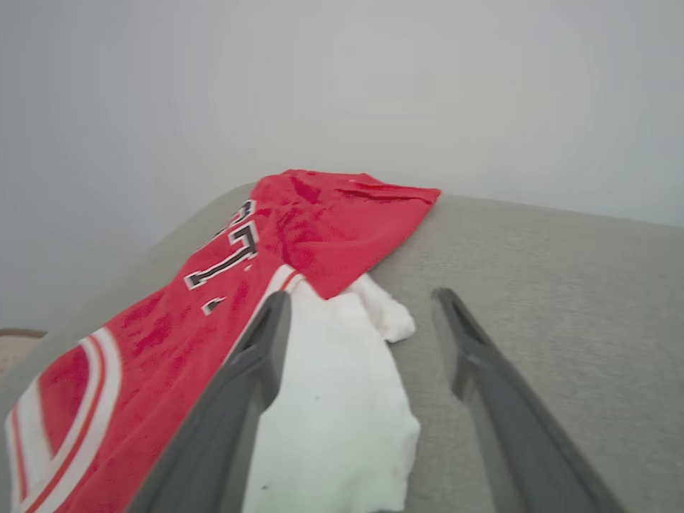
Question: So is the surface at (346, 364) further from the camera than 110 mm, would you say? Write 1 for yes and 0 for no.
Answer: 1

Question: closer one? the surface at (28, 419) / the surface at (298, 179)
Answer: The surface at (28, 419) is in front.

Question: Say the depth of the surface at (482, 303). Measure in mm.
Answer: 265 mm from the camera.

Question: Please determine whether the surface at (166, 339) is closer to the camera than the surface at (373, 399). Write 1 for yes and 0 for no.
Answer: 0

